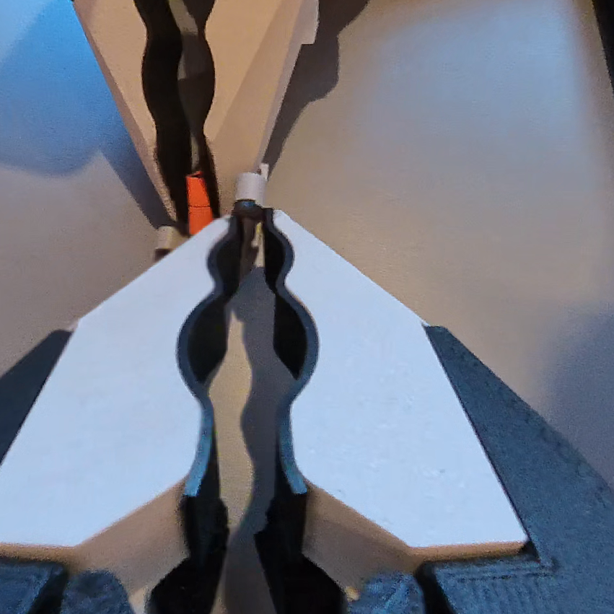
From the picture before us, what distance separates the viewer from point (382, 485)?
0.240ft

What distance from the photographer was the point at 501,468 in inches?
3.01

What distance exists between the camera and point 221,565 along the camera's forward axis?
0.143m

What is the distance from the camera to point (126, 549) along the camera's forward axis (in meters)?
0.067

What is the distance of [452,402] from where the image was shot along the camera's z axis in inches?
3.35

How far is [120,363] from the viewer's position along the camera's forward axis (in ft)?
0.286

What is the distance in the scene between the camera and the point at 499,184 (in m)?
0.187

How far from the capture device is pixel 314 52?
198mm

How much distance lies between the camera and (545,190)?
0.187 meters
